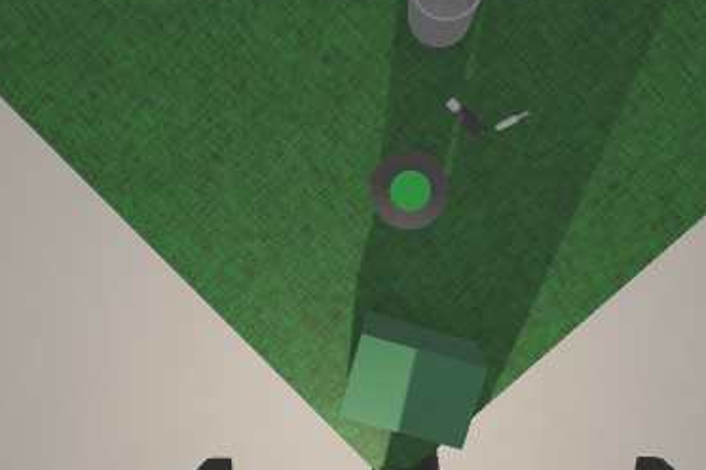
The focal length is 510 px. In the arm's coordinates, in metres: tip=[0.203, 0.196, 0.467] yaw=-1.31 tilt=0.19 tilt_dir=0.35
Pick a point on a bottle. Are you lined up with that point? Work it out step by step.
Bottle: at (408, 190)
Spot straight below the gripper: (409, 242)
Gap right in the image: about -0.005 m
Gap up in the image: about 0.060 m
Image right, in the arm's axes = (cos(yaw), sin(yaw)) = (cos(-1.31), sin(-1.31)) = (0.258, -0.966)
Image up, in the arm's axes = (-sin(yaw), cos(yaw)) = (0.966, 0.258)
Move = gap right * image right + gap up * image up = -0.005 * (0.258, -0.966) + 0.060 * (0.966, 0.258) = (0.057, 0.020) m
Target = tip + move = (0.203, 0.196) + (0.057, 0.020) = (0.260, 0.216) m
Distance to move = sqrt(0.057^2 + 0.020^2) = 0.060 m
Lined up (within 0.02 m)? 0.060 >= 0.02, so no
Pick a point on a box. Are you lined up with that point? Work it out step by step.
Box: at (414, 381)
Spot straight below the gripper: (409, 242)
Gap right in the image: about 0.005 m
Gap up in the image: about -0.128 m
Image right, in the arm's axes = (cos(yaw), sin(yaw)) = (cos(-1.31), sin(-1.31)) = (0.258, -0.966)
Image up, in the arm's axes = (-sin(yaw), cos(yaw)) = (0.966, 0.258)
Move = gap right * image right + gap up * image up = 0.005 * (0.258, -0.966) + (-0.128) * (0.966, 0.258) = (-0.122, -0.038) m
Target = tip + move = (0.203, 0.196) + (-0.122, -0.038) = (0.081, 0.158) m
Distance to move = sqrt((-0.122)^2 + (-0.038)^2) = 0.128 m
Lined up (within 0.02 m)? 0.128 >= 0.02, so no
